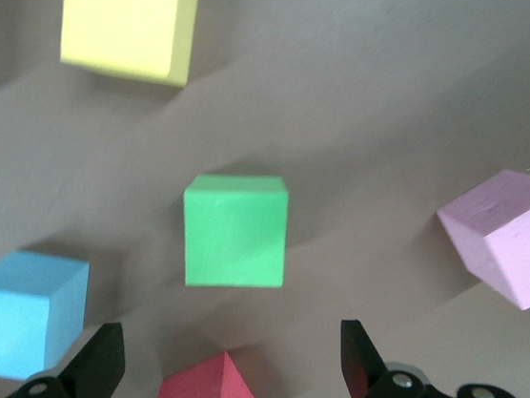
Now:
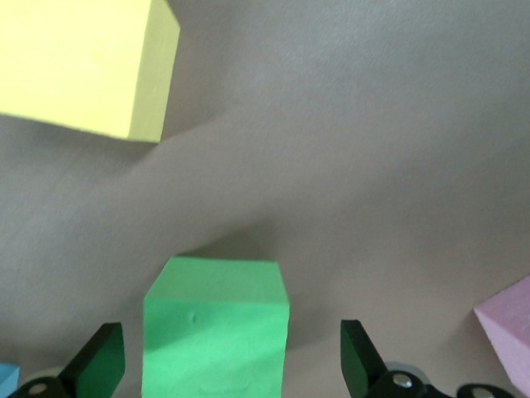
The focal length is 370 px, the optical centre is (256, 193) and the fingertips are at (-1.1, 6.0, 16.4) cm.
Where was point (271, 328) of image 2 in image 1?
[274, 211]
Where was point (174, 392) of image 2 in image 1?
[208, 259]
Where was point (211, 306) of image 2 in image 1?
[231, 196]
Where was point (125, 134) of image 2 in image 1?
[166, 72]
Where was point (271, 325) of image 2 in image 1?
[274, 208]
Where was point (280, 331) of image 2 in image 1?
[281, 212]
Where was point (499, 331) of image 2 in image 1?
[453, 223]
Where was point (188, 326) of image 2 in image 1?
[215, 212]
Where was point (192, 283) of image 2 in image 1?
[216, 186]
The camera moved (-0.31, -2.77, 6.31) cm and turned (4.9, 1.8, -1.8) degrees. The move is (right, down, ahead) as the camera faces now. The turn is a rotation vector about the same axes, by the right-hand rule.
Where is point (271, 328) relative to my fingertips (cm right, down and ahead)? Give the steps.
Same point in image 1: (274, 211)
Lens distortion: small
Corrected for the turn = (274, 211) rotated by (-4.9, -1.8, 1.8) degrees = (261, 243)
Parallax in y = 243 - 328 = -85 px
Pixels from centre = 243 - 193 = 50 px
Depth = (focal length × move down - pixels from centre × move ahead) / parallax = (370 × (-2.77) - 50 × 6.31) / (-85) = (-1024.9 - 315.5) / (-85) = -1340.4 / (-85) = 15.8 cm
Right of the camera = (x - centre x) × depth / focal length = (271 - 256) × 15.8 / 370 = 0.6 cm
Down from the camera = (y - centre y) × depth / focal length = (328 - 193) × 15.8 / 370 = 5.8 cm
From the fingertips = (right, down, depth) - fingertips = (0.6, 5.8, 15.8) - (-1.1, 6.0, 16.4) = (1.7, -0.2, -0.6) cm
Between the fingers? yes
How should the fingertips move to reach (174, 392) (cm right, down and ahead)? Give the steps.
Same point in image 1: (208, 259)
Lens distortion: small
Corrected for the turn = (208, 259) rotated by (-4.9, -1.8, 1.8) degrees = (192, 291)
Parallax in y = 291 - 392 = -101 px
Pixels from centre = 291 - 193 = 98 px
Depth = (focal length × move down - pixels from centre × move ahead) / parallax = (370 × (-2.77) - 98 × 6.31) / (-101) = (-1024.9 - 618.38) / (-101) = -1643.28 / (-101) = 16.3 cm
Right of the camera = (x - centre x) × depth / focal length = (174 - 256) × 16.3 / 370 = -3.6 cm
Down from the camera = (y - centre y) × depth / focal length = (392 - 193) × 16.3 / 370 = 8.8 cm
From the fingertips = (right, down, depth) - fingertips = (-3.6, 8.8, 16.3) - (-1.1, 6.0, 16.4) = (-2.5, 2.8, -0.1) cm
Between the fingers? no
